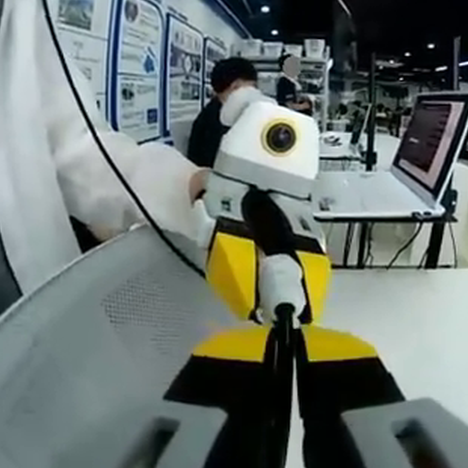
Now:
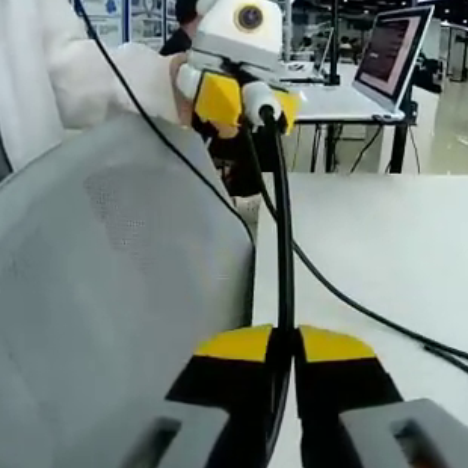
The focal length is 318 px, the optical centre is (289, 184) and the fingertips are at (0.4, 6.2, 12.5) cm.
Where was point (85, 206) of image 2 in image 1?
[102, 321]
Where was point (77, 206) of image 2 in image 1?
[94, 322]
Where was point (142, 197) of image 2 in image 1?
[160, 309]
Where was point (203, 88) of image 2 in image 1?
[213, 253]
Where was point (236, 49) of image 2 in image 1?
[263, 174]
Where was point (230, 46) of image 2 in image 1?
[257, 170]
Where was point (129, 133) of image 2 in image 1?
[147, 247]
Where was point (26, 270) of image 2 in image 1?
[39, 396]
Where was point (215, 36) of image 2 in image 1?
[239, 159]
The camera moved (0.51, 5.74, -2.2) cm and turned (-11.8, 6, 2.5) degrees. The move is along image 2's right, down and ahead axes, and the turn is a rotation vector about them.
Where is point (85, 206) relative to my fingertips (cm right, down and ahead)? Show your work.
Match in image 1: (102, 321)
Lens distortion: too large to triangulate
Depth by eye ≈ 20.7 cm
Right of the camera ≈ -15.7 cm
Down from the camera ≈ 1.7 cm
Offset = (right, down, depth) - fingertips = (-15.7, 1.7, 20.7) - (0.4, 6.2, 12.5) = (-16.1, -4.5, 8.2) cm
Would the fingertips close on that exact spot? no
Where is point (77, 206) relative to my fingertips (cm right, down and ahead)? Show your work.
Match in image 1: (94, 322)
Lens distortion: too large to triangulate
Depth by eye ≈ 20.0 cm
Right of the camera ≈ -15.9 cm
Down from the camera ≈ 1.7 cm
Offset = (right, down, depth) - fingertips = (-15.9, 1.7, 20.0) - (0.4, 6.2, 12.5) = (-16.3, -4.5, 7.5) cm
Would the fingertips close on that exact spot? no
